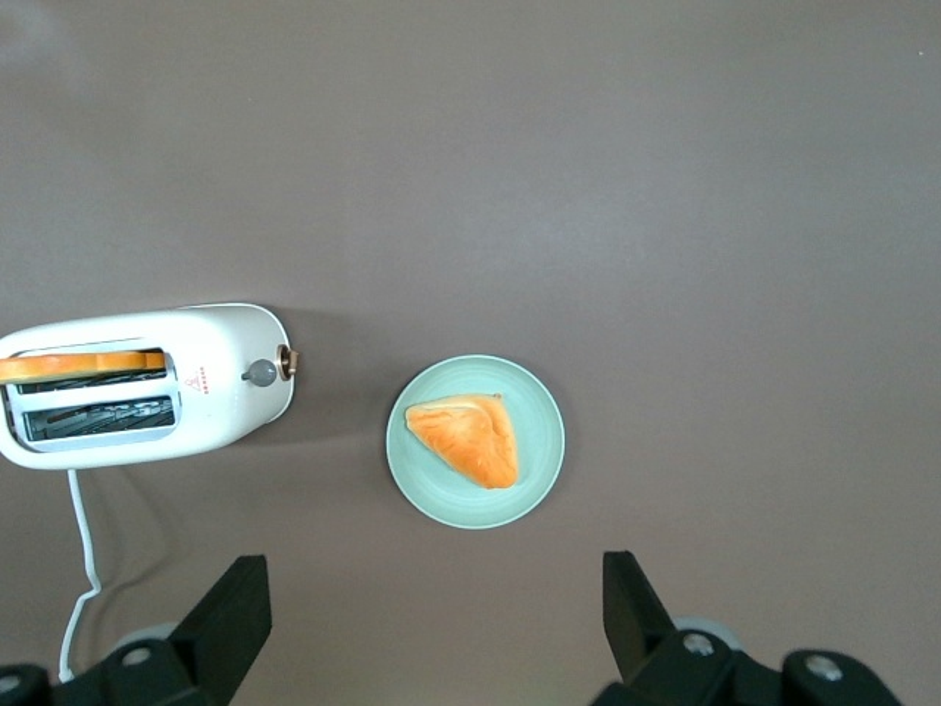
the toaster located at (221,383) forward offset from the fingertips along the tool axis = 32.9 centimeters
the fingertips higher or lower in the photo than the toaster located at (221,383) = lower
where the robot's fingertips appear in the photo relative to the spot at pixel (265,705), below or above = above
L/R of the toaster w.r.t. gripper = left
